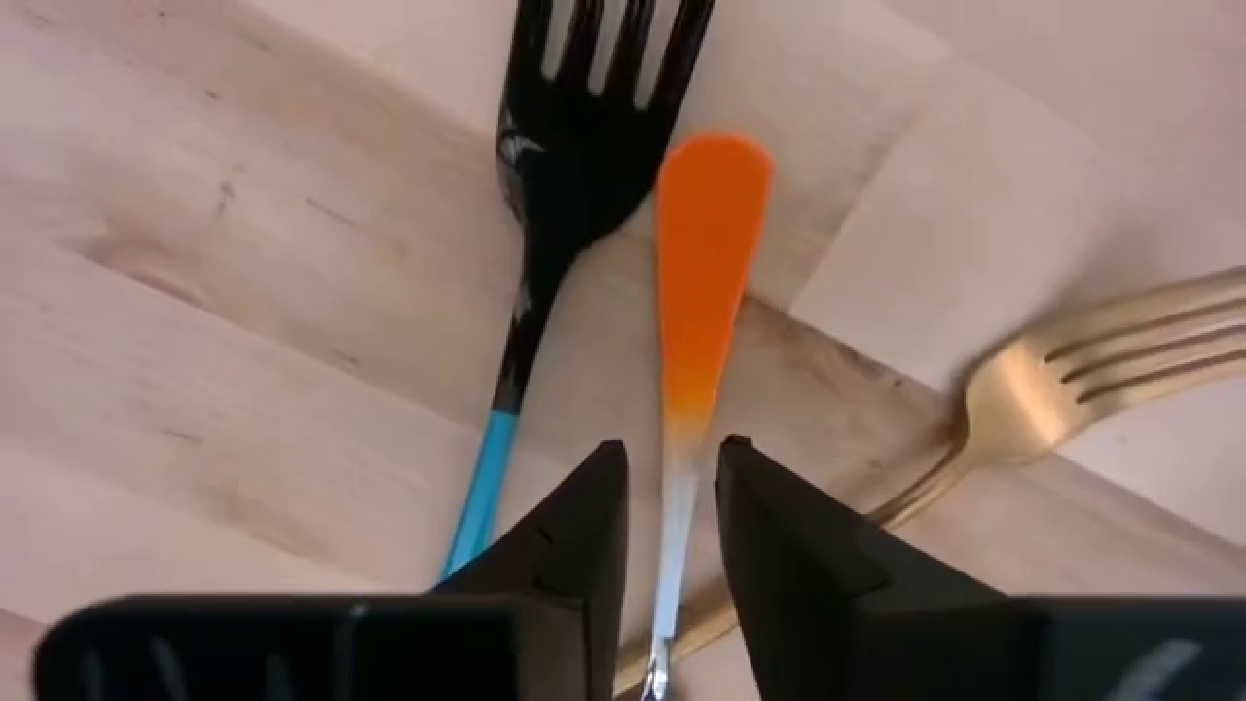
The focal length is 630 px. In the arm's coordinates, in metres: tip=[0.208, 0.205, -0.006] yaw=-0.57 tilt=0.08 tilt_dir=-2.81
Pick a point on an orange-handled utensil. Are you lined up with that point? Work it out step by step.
Orange-handled utensil: pixel (705, 254)
Going straight down, the gripper lands at: (680, 461)
Gap right in the image ≈ 0.002 m
Gap up in the image ≈ 0.036 m
Image right, in the arm's axes = (cos(yaw), sin(yaw)) = (cos(-0.57), sin(-0.57)) = (0.842, -0.540)
Image up, in the arm's axes = (-sin(yaw), cos(yaw)) = (0.540, 0.842)
Move = gap right · image right + gap up · image up = 0.002 · (0.842, -0.540) + 0.036 · (0.540, 0.842) = (0.021, 0.029) m
New position = tip + move = (0.208, 0.205) + (0.021, 0.029) = (0.229, 0.234) m
Distance to move = √(0.021² + 0.029²) = 0.036 m
Lined up (within 0.02 m)? 0.036 ≥ 0.02, so no
